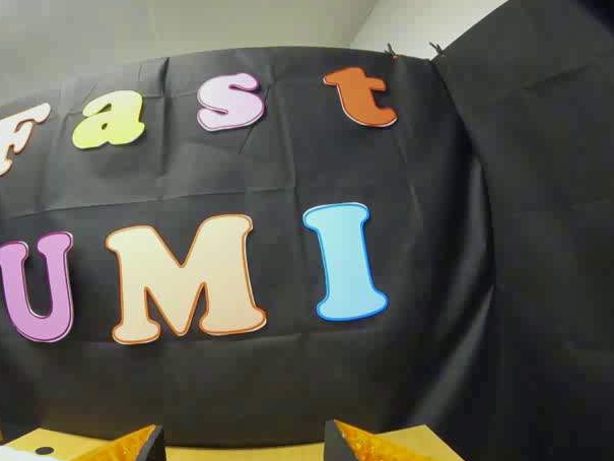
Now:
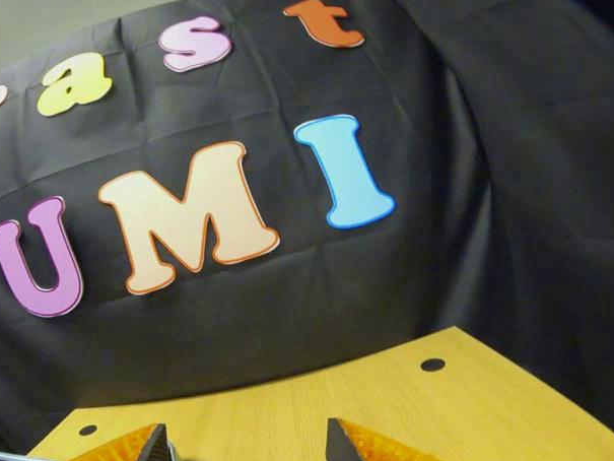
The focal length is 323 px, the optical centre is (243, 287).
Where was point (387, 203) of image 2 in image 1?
[379, 301]
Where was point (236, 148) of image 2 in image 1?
[244, 223]
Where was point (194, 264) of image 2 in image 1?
[179, 328]
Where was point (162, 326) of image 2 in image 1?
[138, 376]
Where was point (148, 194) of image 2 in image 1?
[152, 251]
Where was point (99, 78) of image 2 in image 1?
[134, 121]
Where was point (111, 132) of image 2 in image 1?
[132, 179]
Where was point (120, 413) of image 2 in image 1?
[79, 443]
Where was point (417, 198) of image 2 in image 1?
[412, 298]
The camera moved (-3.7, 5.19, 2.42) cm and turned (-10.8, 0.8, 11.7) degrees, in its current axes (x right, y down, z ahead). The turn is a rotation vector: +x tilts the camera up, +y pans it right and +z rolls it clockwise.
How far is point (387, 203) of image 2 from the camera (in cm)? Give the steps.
Same point in image 1: (379, 301)
Lens distortion: too large to triangulate
Depth by eye ≈ 66.3 cm
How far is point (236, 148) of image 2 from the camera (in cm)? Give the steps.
Same point in image 1: (244, 223)
Lens distortion: too large to triangulate
Depth by eye ≈ 65.6 cm
